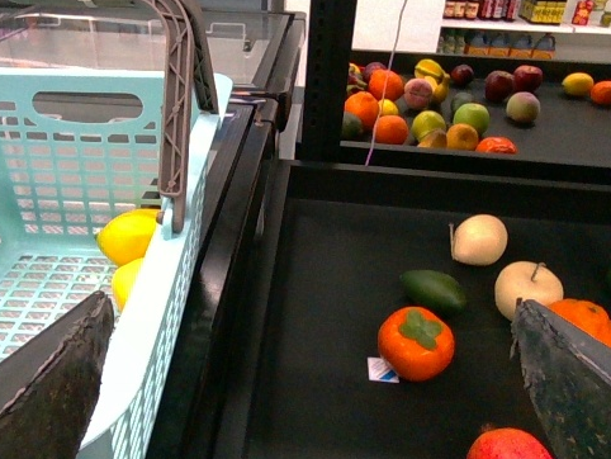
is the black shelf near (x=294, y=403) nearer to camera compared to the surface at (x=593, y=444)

no

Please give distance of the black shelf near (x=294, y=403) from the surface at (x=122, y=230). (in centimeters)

about 28.0 centimetres

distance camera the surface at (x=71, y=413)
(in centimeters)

about 8.3 centimetres

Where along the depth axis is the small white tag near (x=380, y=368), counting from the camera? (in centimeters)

about 63.3 centimetres

